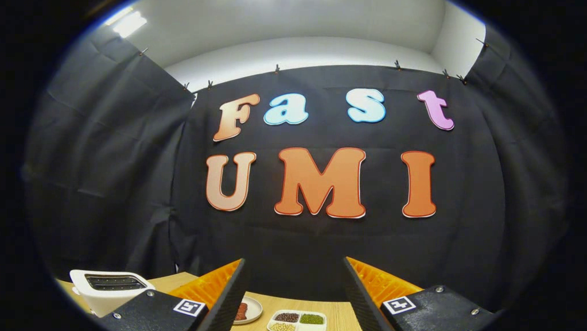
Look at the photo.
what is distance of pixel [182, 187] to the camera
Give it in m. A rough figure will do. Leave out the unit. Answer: 1.06
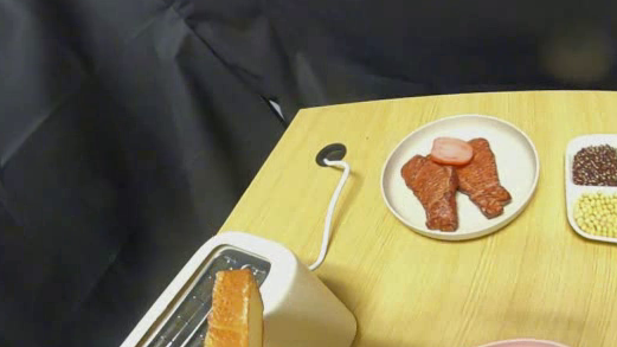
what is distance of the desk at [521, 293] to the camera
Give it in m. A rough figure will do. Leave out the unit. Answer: 0.33
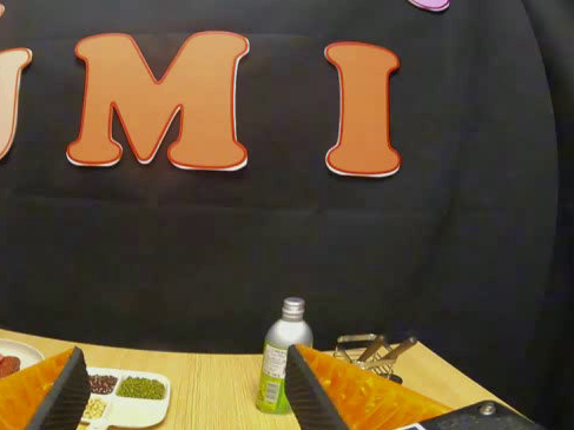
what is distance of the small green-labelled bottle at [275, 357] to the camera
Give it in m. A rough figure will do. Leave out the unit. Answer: 0.47
